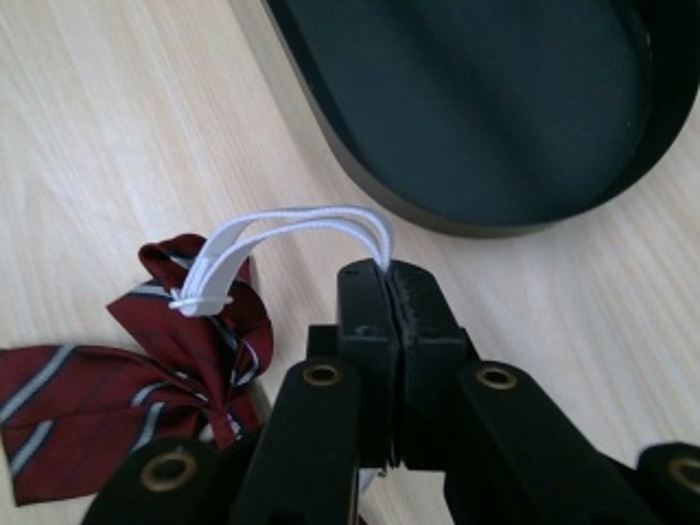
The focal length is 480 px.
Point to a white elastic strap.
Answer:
(294, 228)

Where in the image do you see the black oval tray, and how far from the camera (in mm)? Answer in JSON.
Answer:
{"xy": [495, 99], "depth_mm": 211}

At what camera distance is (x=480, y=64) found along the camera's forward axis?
0.213 metres

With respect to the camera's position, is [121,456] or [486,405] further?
[121,456]

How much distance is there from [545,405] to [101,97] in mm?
223

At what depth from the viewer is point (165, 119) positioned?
210 millimetres

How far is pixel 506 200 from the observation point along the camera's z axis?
206 millimetres

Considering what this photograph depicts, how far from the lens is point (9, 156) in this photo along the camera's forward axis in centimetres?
20.6

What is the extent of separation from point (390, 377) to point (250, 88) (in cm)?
17.4

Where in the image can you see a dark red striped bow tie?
(138,370)

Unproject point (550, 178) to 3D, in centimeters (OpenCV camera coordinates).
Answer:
(8.6, -3.6, 20.7)

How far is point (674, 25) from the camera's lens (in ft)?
0.655

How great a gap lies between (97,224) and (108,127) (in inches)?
1.74

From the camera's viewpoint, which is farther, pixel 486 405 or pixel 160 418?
pixel 160 418

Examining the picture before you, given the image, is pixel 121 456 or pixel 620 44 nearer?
pixel 121 456

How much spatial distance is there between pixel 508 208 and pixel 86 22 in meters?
0.210

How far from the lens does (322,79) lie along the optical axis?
0.693 feet

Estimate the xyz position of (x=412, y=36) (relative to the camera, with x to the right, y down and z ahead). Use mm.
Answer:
(28, -102, 214)

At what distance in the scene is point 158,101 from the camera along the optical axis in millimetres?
211

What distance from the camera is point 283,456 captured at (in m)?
0.055
